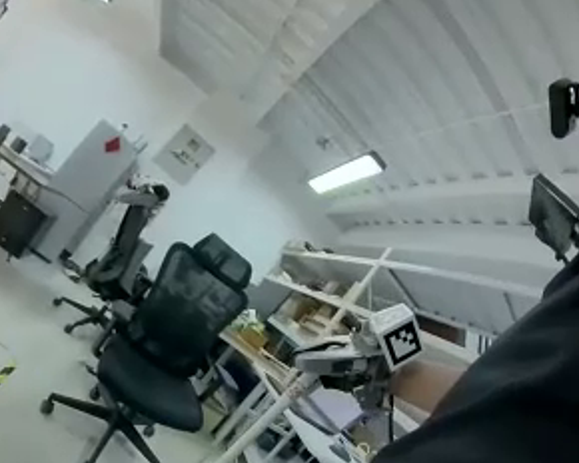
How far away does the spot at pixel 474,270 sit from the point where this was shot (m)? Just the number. 2.611
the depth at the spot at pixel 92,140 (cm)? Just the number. 284.7
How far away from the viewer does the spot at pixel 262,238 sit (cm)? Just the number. 403.5
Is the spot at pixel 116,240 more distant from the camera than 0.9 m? yes
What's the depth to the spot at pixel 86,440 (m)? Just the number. 0.935
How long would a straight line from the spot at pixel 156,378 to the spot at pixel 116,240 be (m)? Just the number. 1.372
